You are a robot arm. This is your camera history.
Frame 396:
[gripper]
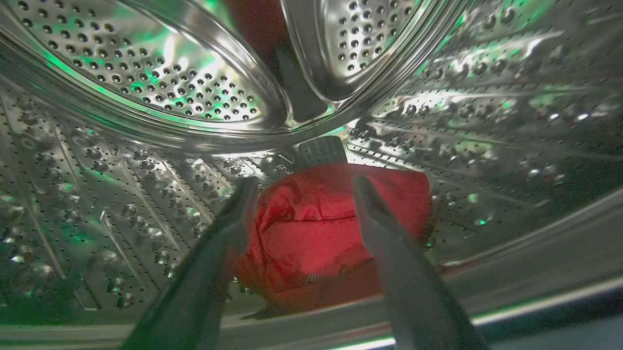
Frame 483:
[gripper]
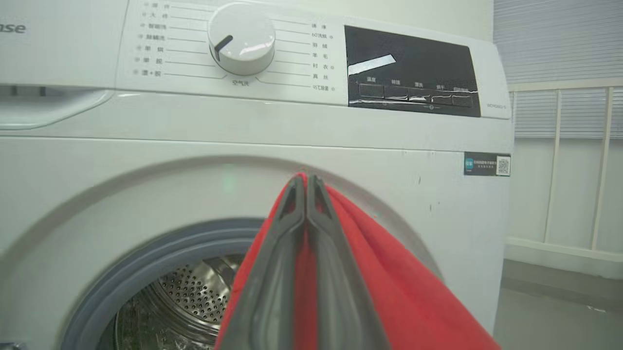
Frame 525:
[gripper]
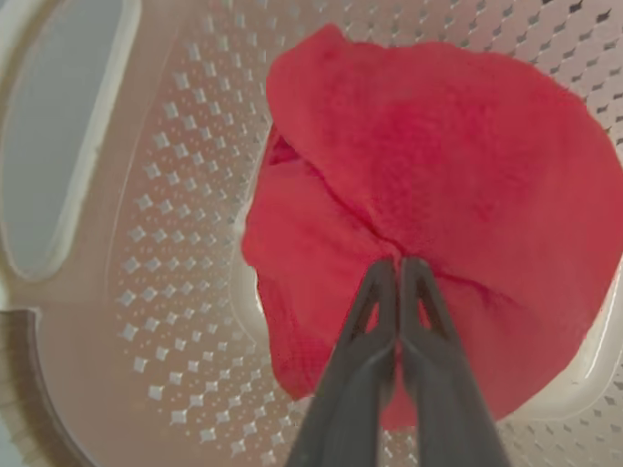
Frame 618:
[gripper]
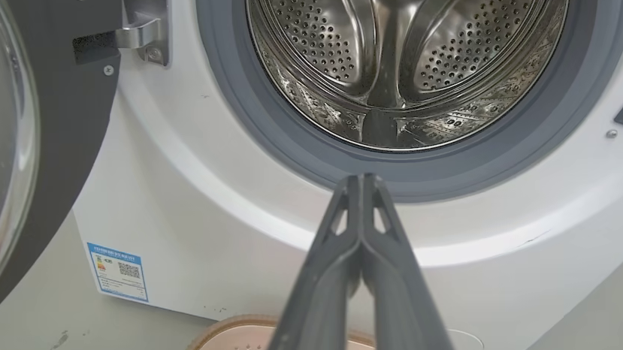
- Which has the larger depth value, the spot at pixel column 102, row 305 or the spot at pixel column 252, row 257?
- the spot at pixel column 102, row 305
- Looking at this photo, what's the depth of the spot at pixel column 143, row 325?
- 585 millimetres
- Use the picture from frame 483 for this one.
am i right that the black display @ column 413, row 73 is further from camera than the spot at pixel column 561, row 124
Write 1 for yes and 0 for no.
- 0
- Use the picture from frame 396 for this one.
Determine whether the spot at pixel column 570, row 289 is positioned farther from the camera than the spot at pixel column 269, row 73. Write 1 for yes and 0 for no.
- 0
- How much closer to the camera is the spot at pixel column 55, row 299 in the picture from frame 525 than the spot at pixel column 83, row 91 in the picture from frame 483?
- 27 millimetres
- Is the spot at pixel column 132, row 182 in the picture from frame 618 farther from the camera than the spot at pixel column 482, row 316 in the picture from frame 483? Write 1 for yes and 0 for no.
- 1
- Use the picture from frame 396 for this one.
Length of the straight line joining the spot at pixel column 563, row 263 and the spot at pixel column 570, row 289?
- 13 millimetres
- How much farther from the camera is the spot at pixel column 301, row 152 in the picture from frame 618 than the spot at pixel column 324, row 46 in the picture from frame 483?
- 159 millimetres
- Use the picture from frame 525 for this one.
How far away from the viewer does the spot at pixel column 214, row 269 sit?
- 240 millimetres
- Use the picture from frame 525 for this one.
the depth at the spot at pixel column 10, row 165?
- 360 millimetres
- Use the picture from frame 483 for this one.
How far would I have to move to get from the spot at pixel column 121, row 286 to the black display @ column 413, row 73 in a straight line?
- 340 millimetres
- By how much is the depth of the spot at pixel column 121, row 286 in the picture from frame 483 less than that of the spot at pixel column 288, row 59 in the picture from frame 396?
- 110 millimetres
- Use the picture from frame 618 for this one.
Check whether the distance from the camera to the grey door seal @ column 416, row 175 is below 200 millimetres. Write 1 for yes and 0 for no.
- 0
